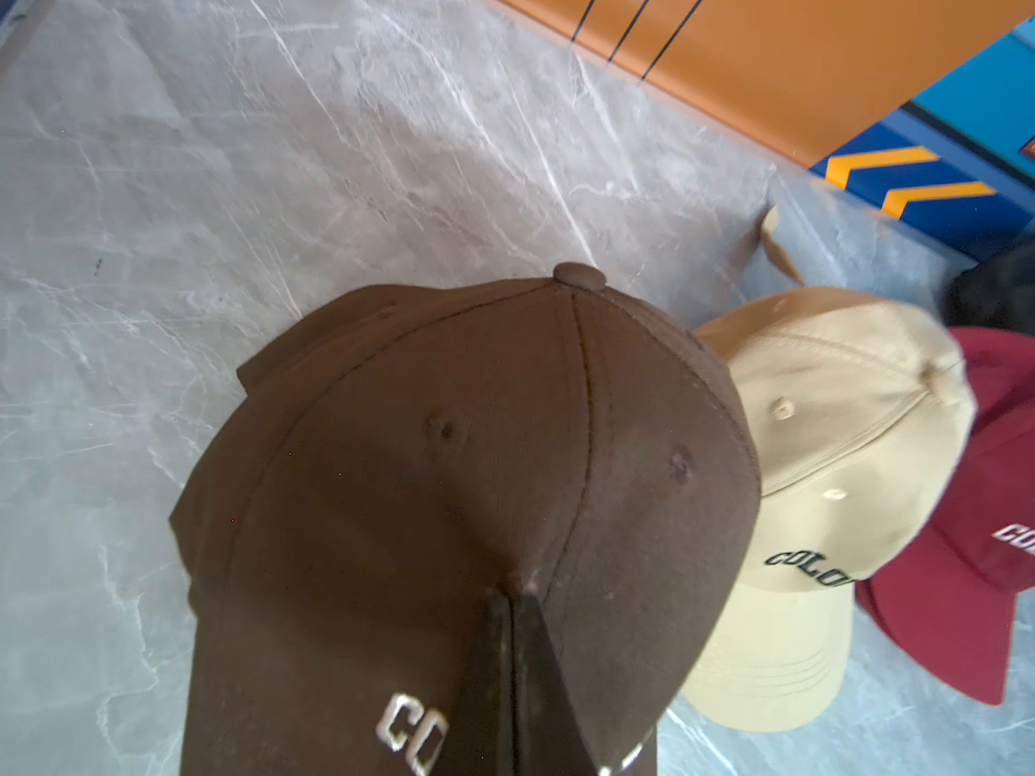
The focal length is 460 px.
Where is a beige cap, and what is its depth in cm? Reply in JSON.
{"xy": [847, 365], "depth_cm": 22.0}
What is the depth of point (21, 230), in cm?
22.8
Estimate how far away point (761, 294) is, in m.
0.39
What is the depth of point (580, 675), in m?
0.09
